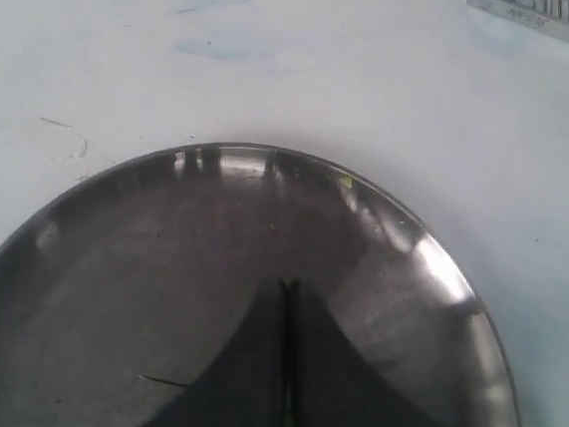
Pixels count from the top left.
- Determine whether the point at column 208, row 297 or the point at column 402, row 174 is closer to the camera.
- The point at column 208, row 297
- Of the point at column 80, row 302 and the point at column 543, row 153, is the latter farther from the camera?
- Yes
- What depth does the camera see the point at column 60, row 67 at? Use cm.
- 28.2 cm
